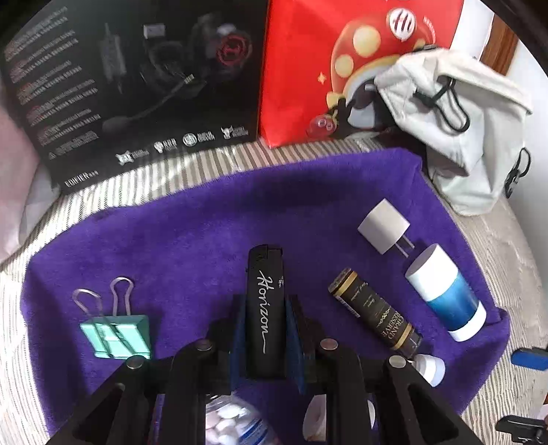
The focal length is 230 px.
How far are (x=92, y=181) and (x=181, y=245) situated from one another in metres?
0.13

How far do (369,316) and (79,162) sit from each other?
263 mm

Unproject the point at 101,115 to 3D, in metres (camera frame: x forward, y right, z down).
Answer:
(0.125, -0.133, -0.089)

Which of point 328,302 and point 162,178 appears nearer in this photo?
point 328,302

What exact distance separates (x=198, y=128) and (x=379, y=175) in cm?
16.2

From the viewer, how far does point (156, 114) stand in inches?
5.96

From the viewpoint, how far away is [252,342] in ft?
0.34

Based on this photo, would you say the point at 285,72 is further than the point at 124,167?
No

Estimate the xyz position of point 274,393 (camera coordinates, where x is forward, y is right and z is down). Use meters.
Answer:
(0.103, 0.001, 0.097)

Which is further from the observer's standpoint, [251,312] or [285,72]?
[285,72]

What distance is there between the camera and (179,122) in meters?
0.17

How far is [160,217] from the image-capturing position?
126mm

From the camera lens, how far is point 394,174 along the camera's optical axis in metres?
0.18

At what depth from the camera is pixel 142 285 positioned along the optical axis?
0.413 ft

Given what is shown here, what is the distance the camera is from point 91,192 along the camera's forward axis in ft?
0.55

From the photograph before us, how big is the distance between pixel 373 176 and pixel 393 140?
0.12 meters

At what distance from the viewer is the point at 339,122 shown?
0.20 meters

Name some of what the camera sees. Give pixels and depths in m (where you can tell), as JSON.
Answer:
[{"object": "black headset box", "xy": [136, 83], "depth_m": 0.122}, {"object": "light grey drawstring bag", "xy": [464, 131]}, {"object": "red paper bag", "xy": [342, 54]}]
